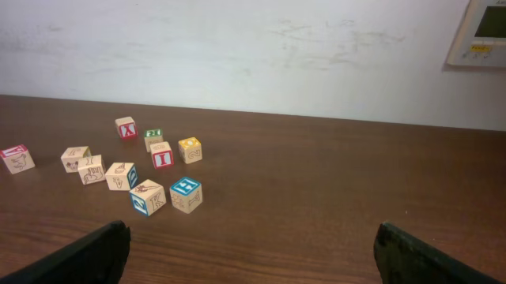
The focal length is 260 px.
Query: How far from the camera would you say the blue-faced block at (186, 194) is? (in centimetres) Leave out the unit.
Result: 32.1
Query: the blue-faced block at (186, 194) how wide
(in centimetres) Leave out the unit.
Result: 4.6
